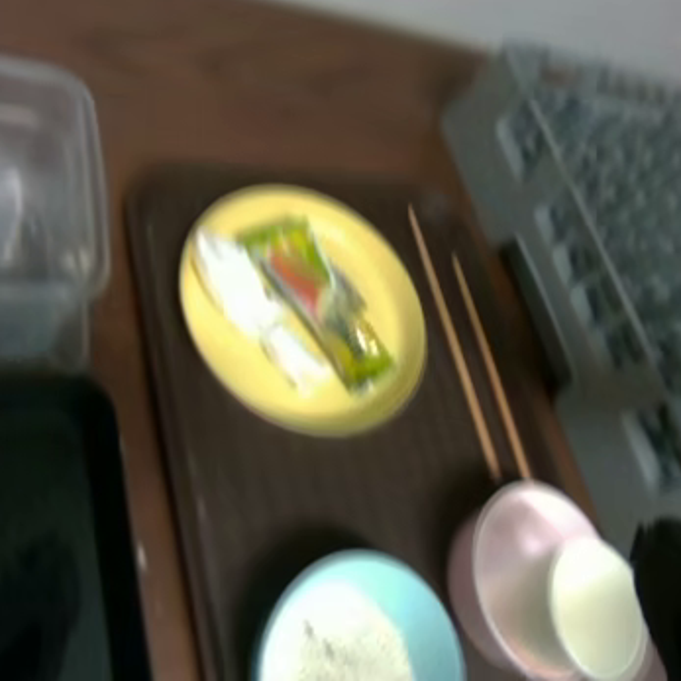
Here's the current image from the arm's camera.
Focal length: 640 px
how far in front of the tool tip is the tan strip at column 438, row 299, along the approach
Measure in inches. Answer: Something like 16.4 inches.
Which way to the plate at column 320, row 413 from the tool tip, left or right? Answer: For the plate at column 320, row 413, it's left.
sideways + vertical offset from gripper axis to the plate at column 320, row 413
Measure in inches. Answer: Move the gripper 0.8 inches left and 6.6 inches down.
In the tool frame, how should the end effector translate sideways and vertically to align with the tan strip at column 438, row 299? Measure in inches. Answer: It's 2.9 inches right and 5.5 inches down.
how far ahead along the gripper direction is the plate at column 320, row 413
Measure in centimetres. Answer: Around 29.0 centimetres to go.
